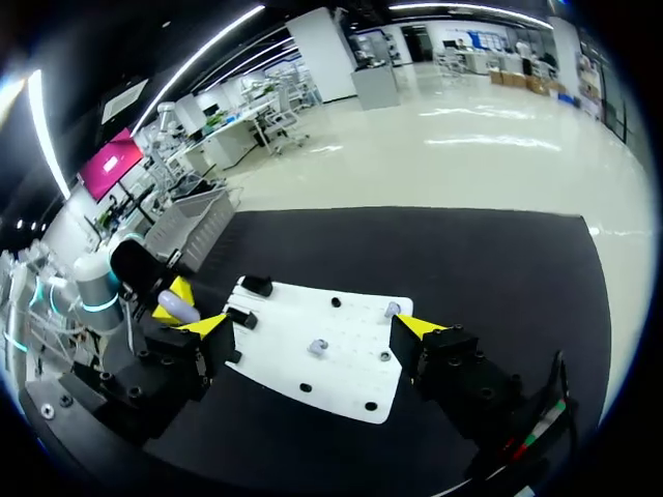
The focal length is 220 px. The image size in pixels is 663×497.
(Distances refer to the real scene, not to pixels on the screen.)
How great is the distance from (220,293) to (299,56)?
250.62 inches

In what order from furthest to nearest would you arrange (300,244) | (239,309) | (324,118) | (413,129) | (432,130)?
1. (324,118)
2. (413,129)
3. (432,130)
4. (300,244)
5. (239,309)

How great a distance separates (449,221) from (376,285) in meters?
0.17

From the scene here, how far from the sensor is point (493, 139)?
160.1 cm

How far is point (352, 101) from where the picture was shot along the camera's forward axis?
398.1cm

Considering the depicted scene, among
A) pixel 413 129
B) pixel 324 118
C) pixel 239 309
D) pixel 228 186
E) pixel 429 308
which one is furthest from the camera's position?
pixel 324 118

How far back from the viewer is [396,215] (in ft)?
1.20

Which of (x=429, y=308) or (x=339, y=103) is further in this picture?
(x=339, y=103)

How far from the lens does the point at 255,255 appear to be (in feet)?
1.40

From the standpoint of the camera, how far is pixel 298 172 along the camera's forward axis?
7.796 feet

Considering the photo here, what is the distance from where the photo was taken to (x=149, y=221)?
142.2 centimetres

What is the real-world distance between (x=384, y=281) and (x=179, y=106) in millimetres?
7115

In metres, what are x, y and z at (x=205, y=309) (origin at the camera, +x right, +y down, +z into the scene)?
(-0.221, 0.131, 0.372)

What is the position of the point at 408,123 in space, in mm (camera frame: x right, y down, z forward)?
(1158, -1534, 2376)

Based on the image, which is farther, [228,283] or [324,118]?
[324,118]

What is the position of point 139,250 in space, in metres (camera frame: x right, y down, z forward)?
(-0.268, 0.012, 0.246)

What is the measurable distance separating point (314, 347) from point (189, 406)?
25.7cm

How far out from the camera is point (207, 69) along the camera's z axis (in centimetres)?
387.4

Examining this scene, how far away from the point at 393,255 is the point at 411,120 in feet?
9.50

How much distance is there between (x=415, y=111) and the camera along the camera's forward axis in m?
2.63

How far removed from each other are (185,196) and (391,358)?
2211 mm

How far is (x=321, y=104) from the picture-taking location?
4646 mm

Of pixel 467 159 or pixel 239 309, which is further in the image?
pixel 467 159
